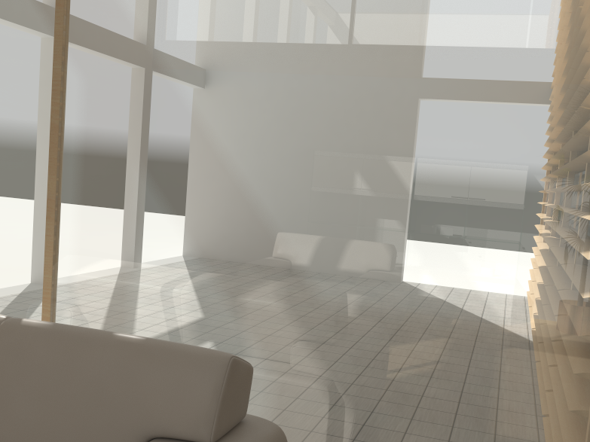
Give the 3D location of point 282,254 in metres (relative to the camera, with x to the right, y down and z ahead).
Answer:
(-0.05, 0.15, 2.88)

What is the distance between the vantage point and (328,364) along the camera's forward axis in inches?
112

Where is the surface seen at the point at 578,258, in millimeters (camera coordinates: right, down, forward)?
(1075, 143, 2510)

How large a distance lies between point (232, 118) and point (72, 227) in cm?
96

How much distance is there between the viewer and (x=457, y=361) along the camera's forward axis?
8.75 ft

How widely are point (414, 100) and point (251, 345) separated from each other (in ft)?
4.13

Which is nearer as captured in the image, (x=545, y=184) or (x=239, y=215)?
(x=545, y=184)

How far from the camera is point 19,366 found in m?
2.27

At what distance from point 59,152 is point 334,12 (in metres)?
1.45

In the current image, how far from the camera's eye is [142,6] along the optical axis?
3050 millimetres

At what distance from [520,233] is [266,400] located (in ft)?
4.26

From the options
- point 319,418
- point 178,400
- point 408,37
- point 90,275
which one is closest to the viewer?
point 178,400

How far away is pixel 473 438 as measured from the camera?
266 cm

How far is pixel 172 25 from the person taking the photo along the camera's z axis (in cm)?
301

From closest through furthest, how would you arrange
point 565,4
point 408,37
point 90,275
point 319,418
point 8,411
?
point 8,411 → point 565,4 → point 408,37 → point 319,418 → point 90,275

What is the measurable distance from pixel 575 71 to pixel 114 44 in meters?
1.98

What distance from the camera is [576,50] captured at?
2489mm

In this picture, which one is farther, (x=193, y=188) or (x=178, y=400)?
(x=193, y=188)

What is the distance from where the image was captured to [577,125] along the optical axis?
2.50m

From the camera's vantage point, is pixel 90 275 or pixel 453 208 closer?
pixel 453 208

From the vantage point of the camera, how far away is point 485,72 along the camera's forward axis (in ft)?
8.51

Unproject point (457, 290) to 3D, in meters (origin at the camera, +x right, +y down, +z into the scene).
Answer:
(0.65, 0.28, 2.66)

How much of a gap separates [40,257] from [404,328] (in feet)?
5.96
